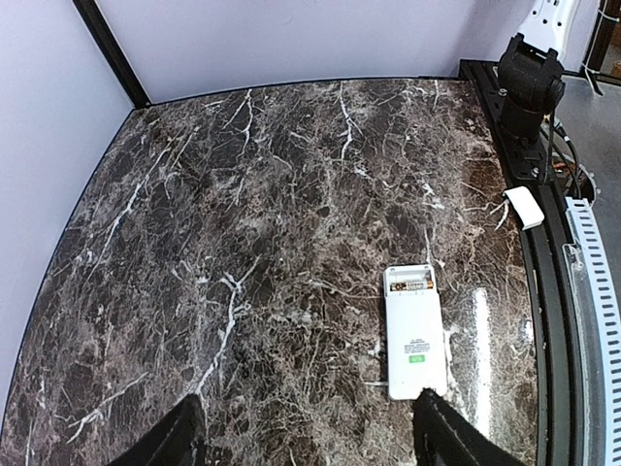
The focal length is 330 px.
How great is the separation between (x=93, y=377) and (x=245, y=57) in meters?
0.628

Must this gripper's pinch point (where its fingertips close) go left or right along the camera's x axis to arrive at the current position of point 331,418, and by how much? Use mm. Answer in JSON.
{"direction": "right", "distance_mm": 25}

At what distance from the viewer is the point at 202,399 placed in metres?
0.312

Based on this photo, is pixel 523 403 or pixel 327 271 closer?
pixel 523 403

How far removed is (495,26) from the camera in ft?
1.517

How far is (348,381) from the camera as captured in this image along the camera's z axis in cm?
29.9

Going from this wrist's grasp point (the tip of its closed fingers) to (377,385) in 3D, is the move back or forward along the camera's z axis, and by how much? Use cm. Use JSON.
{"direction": "forward", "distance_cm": 19.8}

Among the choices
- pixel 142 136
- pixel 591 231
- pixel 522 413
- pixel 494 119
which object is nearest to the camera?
pixel 522 413

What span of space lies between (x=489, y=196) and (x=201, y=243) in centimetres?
37.4

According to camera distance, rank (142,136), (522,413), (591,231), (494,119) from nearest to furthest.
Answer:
1. (522,413)
2. (591,231)
3. (494,119)
4. (142,136)

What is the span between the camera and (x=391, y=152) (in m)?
0.439

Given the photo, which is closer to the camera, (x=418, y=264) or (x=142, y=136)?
(x=418, y=264)

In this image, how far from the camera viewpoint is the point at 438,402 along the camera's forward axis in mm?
79

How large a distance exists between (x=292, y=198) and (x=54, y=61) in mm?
543

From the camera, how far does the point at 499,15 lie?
440 millimetres

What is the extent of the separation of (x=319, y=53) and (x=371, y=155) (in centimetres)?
29.0

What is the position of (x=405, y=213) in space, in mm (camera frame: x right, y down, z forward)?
(123, -25, 385)

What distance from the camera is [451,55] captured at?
539 millimetres

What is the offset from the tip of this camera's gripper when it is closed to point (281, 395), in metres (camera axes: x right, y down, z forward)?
(-0.023, 0.105, 0.210)

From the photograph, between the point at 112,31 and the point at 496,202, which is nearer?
the point at 496,202

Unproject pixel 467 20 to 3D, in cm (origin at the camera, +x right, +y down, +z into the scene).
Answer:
(30.0, -38.8, 46.9)

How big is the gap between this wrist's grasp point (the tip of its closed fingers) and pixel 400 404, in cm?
23.1

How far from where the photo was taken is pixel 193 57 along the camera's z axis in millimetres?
619

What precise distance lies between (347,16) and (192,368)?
23.80 inches

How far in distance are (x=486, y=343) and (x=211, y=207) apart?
38.0 cm

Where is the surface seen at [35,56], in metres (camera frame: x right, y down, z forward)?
(-0.487, -0.323, 0.409)

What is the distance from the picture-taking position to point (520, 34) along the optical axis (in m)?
0.294
